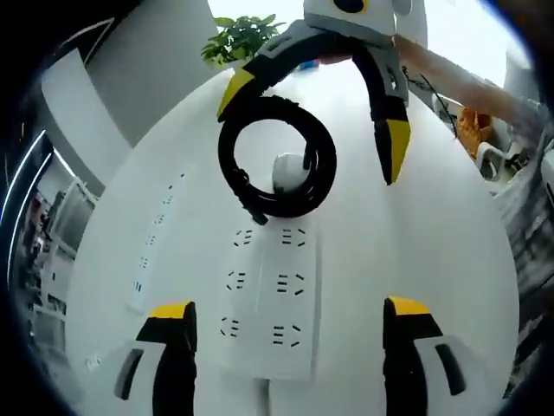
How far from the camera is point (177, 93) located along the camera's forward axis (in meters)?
1.559

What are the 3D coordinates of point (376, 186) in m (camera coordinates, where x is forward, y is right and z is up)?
(0.223, 0.124, 0.043)

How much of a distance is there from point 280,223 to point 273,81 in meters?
0.149

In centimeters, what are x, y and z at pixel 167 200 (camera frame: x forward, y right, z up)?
(29.5, -22.4, 3.4)

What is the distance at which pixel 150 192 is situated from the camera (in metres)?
0.328

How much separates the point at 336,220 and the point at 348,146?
0.144m

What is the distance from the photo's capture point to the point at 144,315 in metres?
0.181

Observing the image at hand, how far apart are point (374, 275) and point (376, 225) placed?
2.32 inches

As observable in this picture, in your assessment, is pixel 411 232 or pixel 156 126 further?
pixel 156 126

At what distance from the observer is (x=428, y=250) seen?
164mm

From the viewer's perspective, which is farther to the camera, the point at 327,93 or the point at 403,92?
the point at 327,93

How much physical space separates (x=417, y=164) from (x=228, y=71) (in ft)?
5.139

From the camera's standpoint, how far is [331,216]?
0.213 metres

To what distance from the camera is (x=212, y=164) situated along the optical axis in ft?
1.046

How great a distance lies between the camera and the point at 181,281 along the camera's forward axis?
203mm

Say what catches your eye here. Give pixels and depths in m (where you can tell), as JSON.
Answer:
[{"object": "white power strip", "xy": [265, 304], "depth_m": 0.159}, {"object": "white desk", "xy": [415, 252], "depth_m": 0.166}, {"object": "potted plant", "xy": [242, 39]}, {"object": "white charger", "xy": [286, 171], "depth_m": 0.163}]

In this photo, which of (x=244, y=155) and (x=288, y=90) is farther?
(x=288, y=90)

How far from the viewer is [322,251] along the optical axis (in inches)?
7.58
